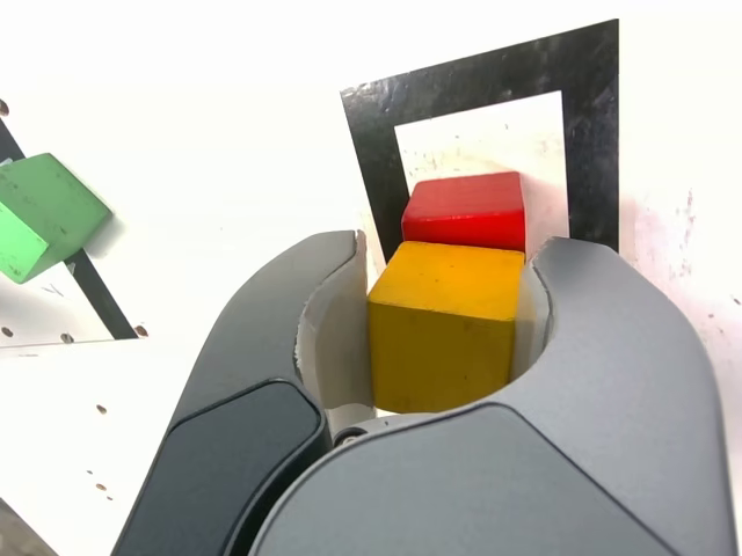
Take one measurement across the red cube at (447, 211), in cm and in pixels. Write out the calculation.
Physical size ≈ 3.9 cm
Opposite edges: (405, 211), (523, 211)
Size in pixels = 523 - 405 = 118 px
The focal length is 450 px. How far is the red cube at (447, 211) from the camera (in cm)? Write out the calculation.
Distance from the camera = focal length × physical size / size in pixels = 450 × 3.9 / 118 = 14.9 cm
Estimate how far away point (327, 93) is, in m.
0.18
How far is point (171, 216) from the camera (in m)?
0.23
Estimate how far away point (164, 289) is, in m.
0.25
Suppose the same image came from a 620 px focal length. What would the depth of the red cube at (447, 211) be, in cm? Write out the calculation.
Distance from the camera = focal length × physical size / size in pixels = 620 × 3.9 / 118 = 20.5 cm
